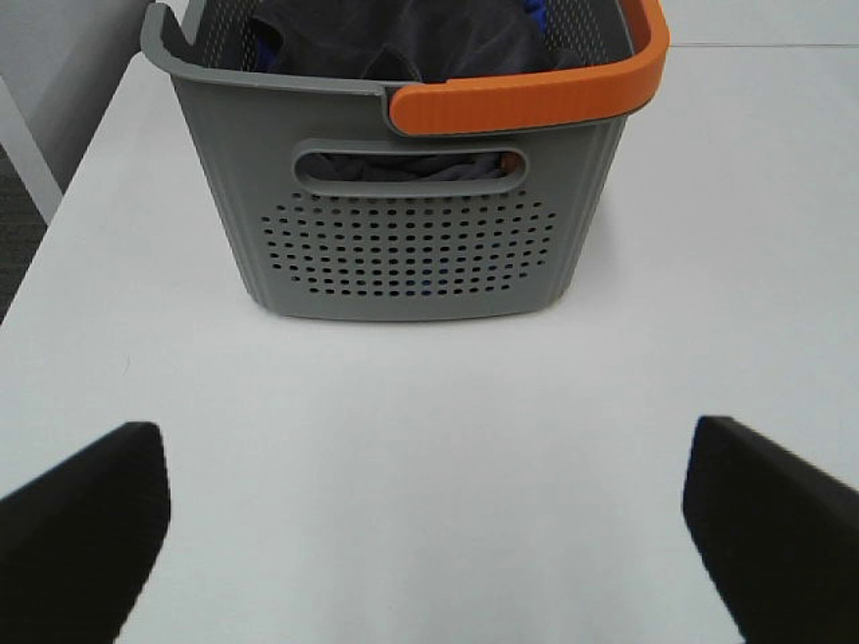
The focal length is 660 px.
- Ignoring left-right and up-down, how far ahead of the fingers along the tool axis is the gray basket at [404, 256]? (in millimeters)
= 270
